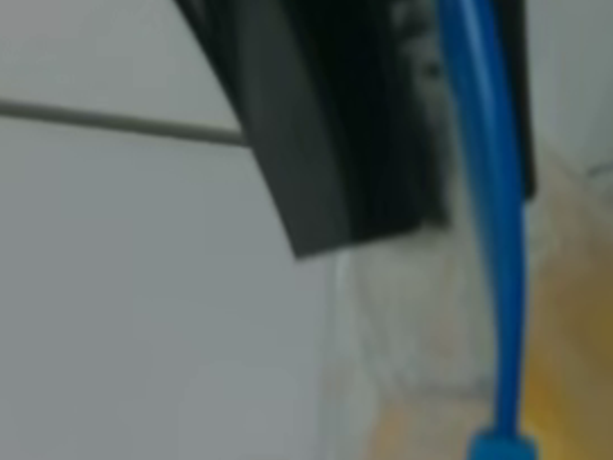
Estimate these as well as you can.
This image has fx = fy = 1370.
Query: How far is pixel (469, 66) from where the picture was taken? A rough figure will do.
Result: The camera is 14 cm from pixel (469, 66).
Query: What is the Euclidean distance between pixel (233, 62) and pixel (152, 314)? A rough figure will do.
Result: approx 34 cm
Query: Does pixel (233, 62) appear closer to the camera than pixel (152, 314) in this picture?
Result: Yes
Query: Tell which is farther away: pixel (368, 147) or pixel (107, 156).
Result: I'd go with pixel (107, 156).
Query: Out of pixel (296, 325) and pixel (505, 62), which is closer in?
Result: Pixel (505, 62) is nearer the lens.
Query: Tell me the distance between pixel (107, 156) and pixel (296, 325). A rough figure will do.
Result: Around 9 cm, point to point.
